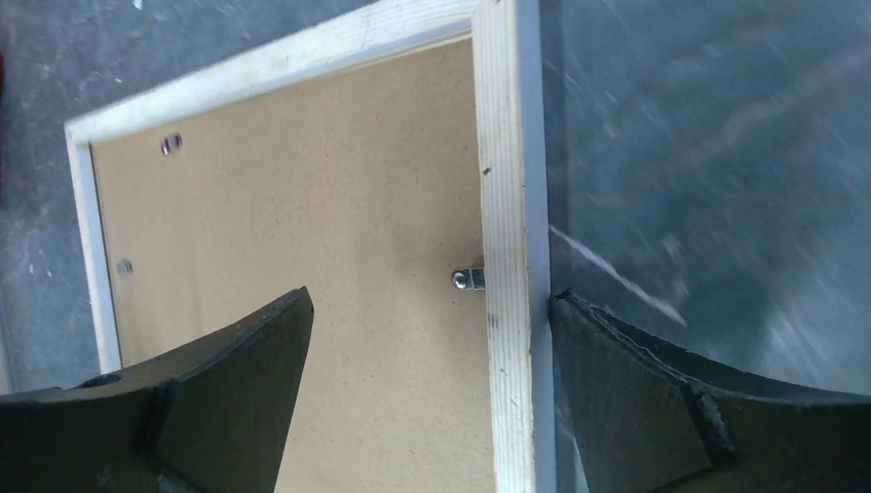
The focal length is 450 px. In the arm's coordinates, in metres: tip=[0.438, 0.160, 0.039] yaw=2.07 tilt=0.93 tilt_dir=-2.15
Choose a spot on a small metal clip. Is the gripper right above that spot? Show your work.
Small metal clip: at (466, 277)
Spot straight below the gripper: (460, 287)
Offset right in the picture: about 0.002 m
Offset up in the picture: about 0.004 m
Picture right, in the arm's axes = (cos(yaw), sin(yaw)) = (cos(2.07), sin(2.07)) = (-0.479, 0.878)
Picture up, in the arm's axes = (-sin(yaw), cos(yaw)) = (-0.878, -0.479)
Move = offset right * picture right + offset up * picture up = 0.002 * (-0.479, 0.878) + 0.004 * (-0.878, -0.479) = (-0.004, 0.000) m
Target = tip + move = (0.438, 0.160) + (-0.004, 0.000) = (0.434, 0.160) m
Length of the move = sqrt((-0.004)^2 + 0.000^2) = 0.004 m
Lined up (within 0.02 m)? 0.004 < 0.02, so yes
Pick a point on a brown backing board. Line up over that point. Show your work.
Brown backing board: at (315, 190)
Spot straight below the gripper: (460, 287)
Offset right in the picture: about -0.077 m
Offset up in the picture: about 0.039 m
Picture right, in the arm's axes = (cos(yaw), sin(yaw)) = (cos(2.07), sin(2.07)) = (-0.479, 0.878)
Picture up, in the arm's axes = (-sin(yaw), cos(yaw)) = (-0.878, -0.479)
Move = offset right * picture right + offset up * picture up = -0.077 * (-0.479, 0.878) + 0.039 * (-0.878, -0.479) = (0.003, -0.086) m
Target = tip + move = (0.438, 0.160) + (0.003, -0.086) = (0.441, 0.074) m
Length of the move = sqrt(0.003^2 + (-0.086)^2) = 0.086 m
Lined up already (within 0.02 m)? 0.086 >= 0.02, so no
